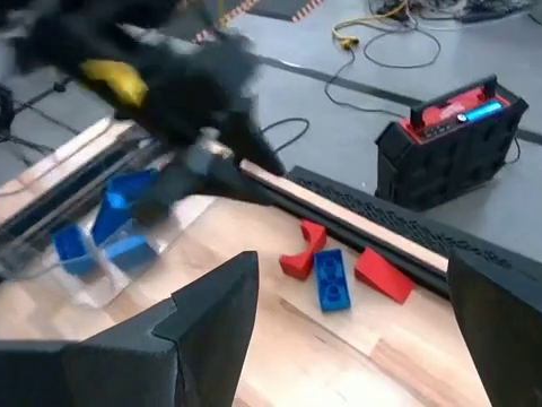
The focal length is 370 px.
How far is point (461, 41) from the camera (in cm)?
223.4
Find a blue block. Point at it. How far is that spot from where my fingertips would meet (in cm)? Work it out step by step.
Where the fingertips would meet: pixel (353, 267), depth ≈ 10.9 cm
Blue block: pixel (333, 294), depth ≈ 39.0 cm
Ahead = object depth − fingertip depth = 39.0 − 10.9 = 28.1 cm
Right of the fingertips ≈ 0.6 cm
Down from the fingertips ≈ 7.7 cm
Straight-line distance = √(ahead² + right² + down²) = √(28.1² + 0.6² + 7.7²) = 29.1 cm
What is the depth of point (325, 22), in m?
2.563
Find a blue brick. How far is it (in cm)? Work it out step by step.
Location: (130, 253)
Edges: (112, 262), (149, 244)
Apparent size = √((149 − 112)² + (262 − 244)²) = 41 px
Physical size ≈ 4.6 cm
Distance from the camera = focal length × physical size ÷ apparent size = 370 × 4.6 ÷ 41 = 41.5 cm
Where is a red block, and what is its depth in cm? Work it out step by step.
Location: (376, 271)
Edges: (358, 259), (409, 294)
Apparent size = √((409 − 358)² + (294 − 259)²) = 62 px
Physical size ≈ 6.7 cm
Distance from the camera = focal length × physical size ÷ apparent size = 370 × 6.7 ÷ 62 = 40.0 cm
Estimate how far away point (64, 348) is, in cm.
3.6
